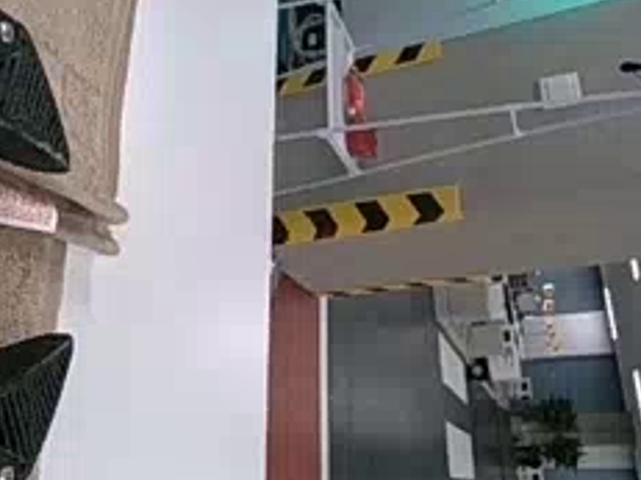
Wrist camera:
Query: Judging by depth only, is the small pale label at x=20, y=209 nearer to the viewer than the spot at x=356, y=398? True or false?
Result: true
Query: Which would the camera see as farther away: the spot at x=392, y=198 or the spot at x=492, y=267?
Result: the spot at x=492, y=267
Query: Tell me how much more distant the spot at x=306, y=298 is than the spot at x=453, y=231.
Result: about 2.4 ft
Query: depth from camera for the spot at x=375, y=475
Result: about 12.2 ft
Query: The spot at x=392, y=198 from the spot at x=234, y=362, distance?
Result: about 5.9 ft
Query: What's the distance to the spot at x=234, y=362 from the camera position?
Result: about 1.3 ft
